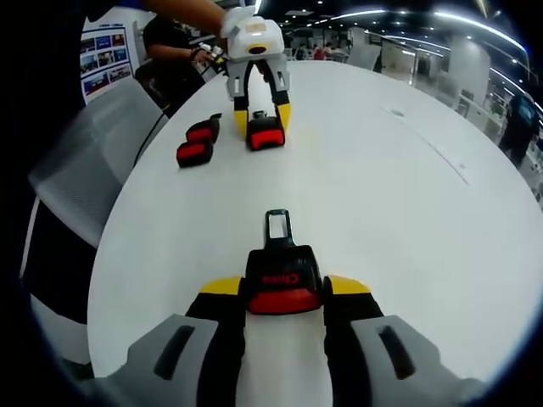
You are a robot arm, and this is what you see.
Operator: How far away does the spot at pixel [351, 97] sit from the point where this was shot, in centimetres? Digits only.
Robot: 41.9
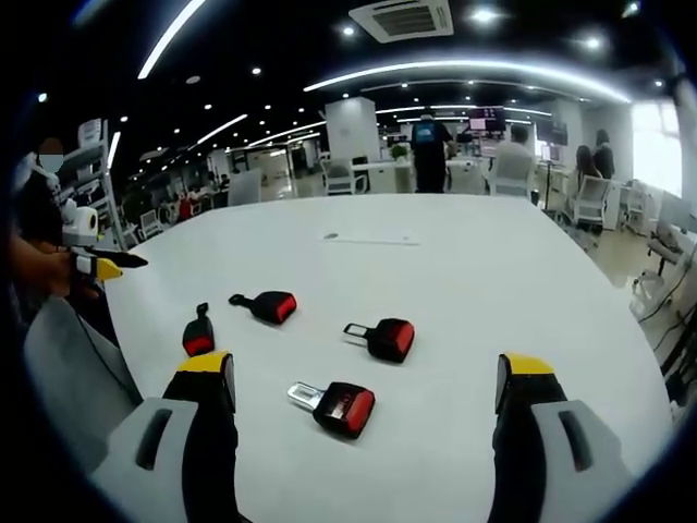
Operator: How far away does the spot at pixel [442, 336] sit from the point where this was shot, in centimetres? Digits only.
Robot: 27.0
